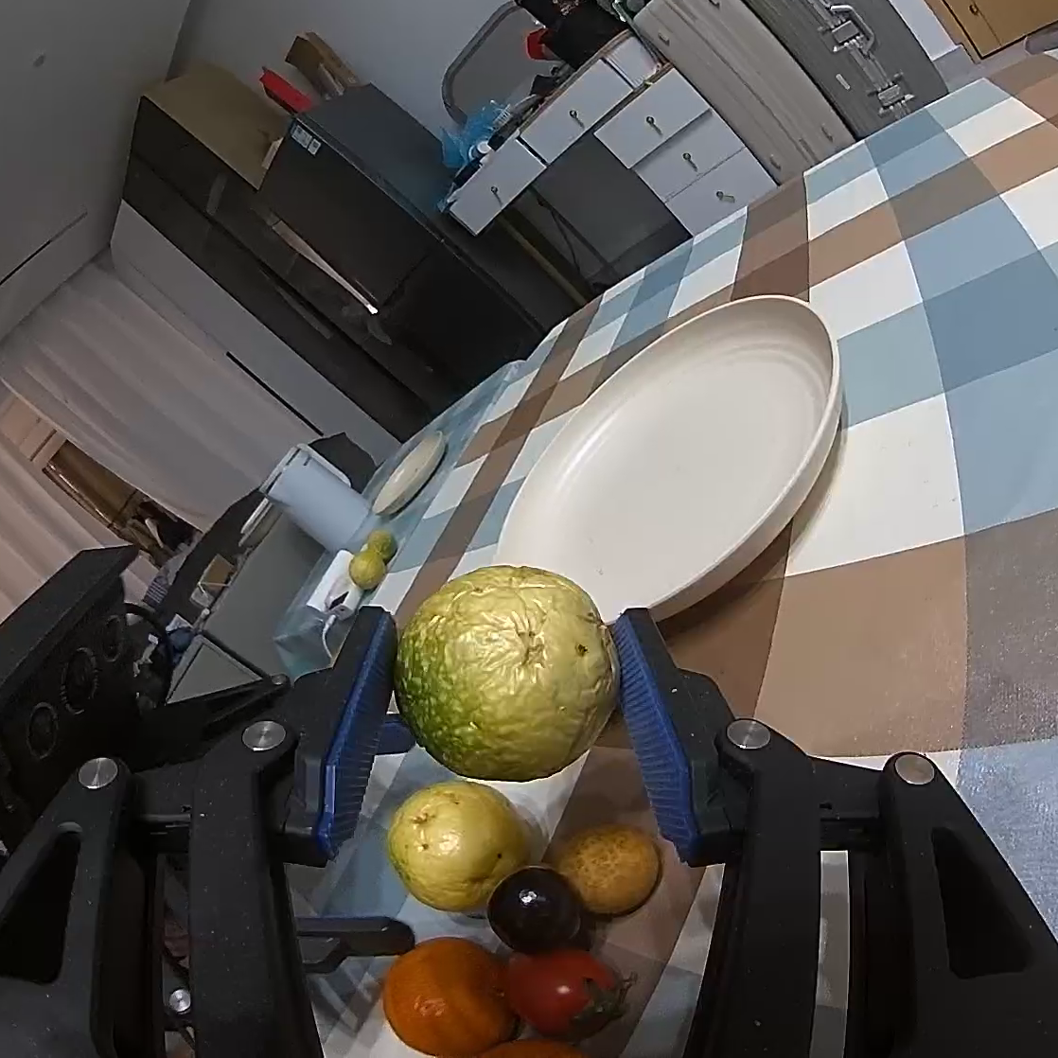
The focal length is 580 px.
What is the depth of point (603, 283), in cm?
230.7
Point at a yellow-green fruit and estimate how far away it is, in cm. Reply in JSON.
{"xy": [457, 837], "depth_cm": 15.1}
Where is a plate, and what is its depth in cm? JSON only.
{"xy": [420, 462], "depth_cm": 109.5}
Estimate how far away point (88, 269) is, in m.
2.879
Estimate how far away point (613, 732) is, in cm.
19.0
